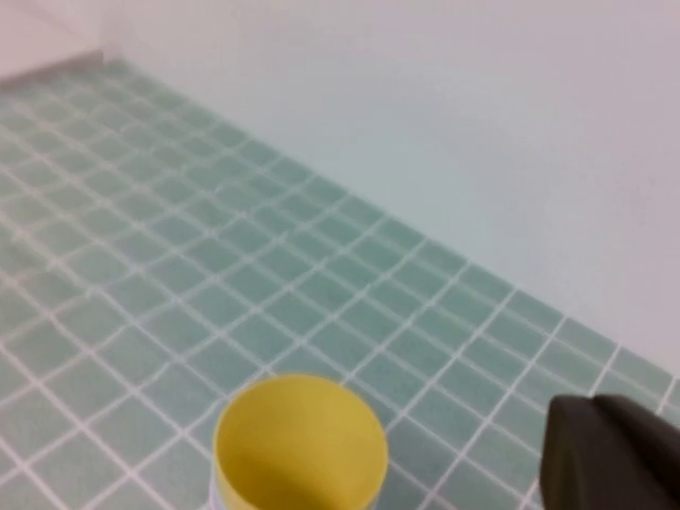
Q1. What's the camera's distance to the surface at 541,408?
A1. 48.3 centimetres

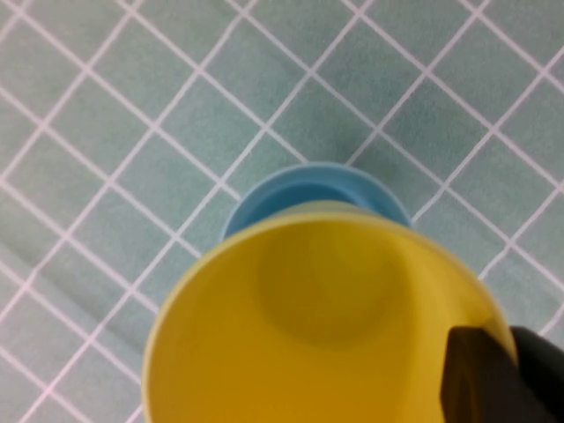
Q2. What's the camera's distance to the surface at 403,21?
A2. 30.5 centimetres

